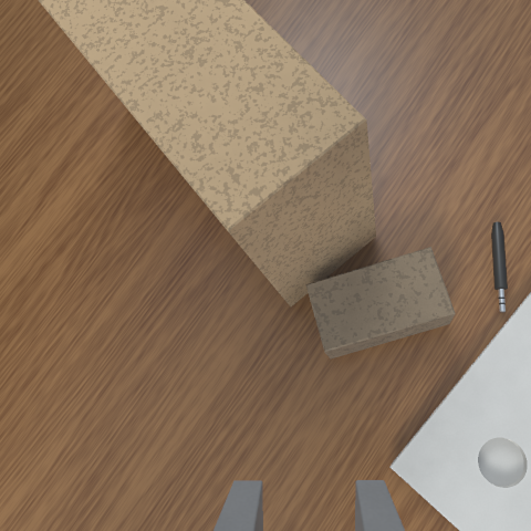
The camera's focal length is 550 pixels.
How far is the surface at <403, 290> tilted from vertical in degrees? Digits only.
90
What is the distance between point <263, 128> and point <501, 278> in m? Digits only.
0.178
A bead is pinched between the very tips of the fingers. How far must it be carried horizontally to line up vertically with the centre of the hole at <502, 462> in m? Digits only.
0.077
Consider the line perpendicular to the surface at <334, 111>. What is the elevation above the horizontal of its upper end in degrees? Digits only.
90
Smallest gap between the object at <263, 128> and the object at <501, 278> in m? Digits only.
0.070
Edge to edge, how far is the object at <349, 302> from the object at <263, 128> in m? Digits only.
0.004
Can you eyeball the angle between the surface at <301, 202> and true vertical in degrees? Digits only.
0
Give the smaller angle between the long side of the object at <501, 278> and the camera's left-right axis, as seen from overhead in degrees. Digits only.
87
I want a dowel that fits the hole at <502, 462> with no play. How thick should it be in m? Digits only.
0.025
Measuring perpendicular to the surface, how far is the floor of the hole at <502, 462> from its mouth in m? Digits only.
0.008
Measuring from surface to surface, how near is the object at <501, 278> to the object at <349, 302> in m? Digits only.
0.029
